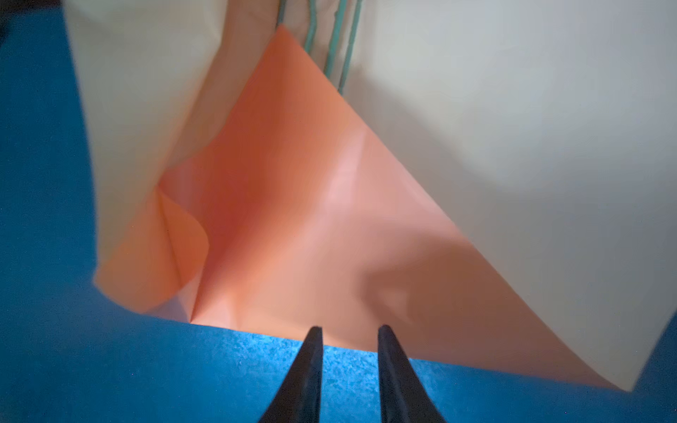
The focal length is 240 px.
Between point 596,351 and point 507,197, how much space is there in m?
0.09

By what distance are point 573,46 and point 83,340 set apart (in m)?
0.39

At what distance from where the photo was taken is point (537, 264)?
14.0 centimetres

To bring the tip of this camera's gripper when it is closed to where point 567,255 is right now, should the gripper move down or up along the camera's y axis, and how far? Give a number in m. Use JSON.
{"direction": "up", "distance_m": 0.023}

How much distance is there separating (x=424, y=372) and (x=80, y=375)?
0.25 meters

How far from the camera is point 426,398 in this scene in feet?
0.20

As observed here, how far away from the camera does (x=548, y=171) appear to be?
0.466ft

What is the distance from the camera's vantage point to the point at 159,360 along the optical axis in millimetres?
168

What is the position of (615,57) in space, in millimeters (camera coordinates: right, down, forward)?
(162, -83, 141)

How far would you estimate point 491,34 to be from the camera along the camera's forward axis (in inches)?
5.88

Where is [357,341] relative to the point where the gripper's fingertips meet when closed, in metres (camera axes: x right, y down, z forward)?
(0.009, 0.028, 0.052)

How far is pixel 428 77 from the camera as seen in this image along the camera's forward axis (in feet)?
0.49

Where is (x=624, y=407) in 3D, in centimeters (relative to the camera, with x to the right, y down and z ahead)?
(15.4, 10.4, 13.0)

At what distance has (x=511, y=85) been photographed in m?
0.15

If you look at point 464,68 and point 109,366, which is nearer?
point 464,68

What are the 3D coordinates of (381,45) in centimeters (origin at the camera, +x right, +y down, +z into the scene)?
(2.4, -9.7, 15.4)

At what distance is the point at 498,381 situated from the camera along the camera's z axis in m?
0.14

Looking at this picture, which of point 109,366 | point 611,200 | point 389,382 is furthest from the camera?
point 109,366

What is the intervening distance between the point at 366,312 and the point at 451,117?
0.12m

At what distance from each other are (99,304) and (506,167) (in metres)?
0.30

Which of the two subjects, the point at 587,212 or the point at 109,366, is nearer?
the point at 587,212

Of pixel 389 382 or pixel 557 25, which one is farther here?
pixel 557 25

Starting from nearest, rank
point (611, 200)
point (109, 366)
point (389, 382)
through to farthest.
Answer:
point (389, 382) → point (611, 200) → point (109, 366)

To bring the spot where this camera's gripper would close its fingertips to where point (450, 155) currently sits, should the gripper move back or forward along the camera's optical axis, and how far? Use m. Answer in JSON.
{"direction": "forward", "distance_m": 0.054}

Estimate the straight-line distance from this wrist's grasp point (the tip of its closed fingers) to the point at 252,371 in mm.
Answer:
103

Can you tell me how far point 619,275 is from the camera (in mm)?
135
